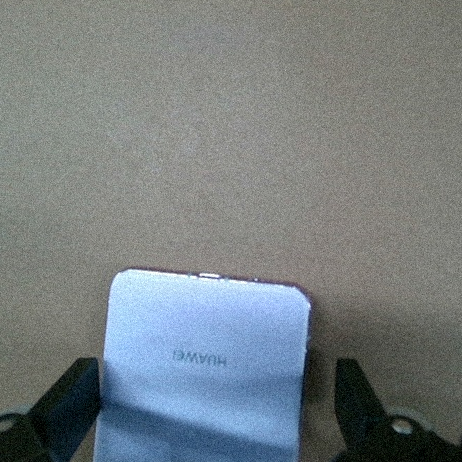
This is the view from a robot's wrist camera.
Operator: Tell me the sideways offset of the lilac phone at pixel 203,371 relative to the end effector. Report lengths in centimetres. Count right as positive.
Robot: -0.5
